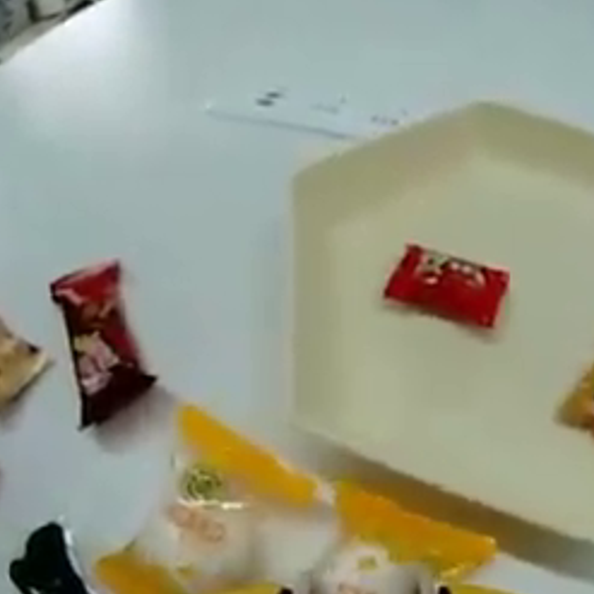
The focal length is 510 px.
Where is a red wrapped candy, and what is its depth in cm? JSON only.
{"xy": [446, 282], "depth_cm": 19.2}
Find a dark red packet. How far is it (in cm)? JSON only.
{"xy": [97, 337], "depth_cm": 18.5}
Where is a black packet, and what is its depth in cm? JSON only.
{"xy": [68, 587], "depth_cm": 13.8}
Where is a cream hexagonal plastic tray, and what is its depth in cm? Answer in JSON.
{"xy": [537, 323], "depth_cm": 19.2}
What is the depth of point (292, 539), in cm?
14.9
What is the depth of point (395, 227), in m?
0.22
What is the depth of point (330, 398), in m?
0.17
